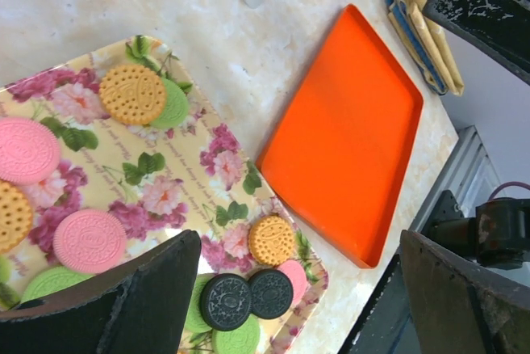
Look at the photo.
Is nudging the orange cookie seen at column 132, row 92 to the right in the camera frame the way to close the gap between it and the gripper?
yes
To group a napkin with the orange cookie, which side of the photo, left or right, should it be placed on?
left
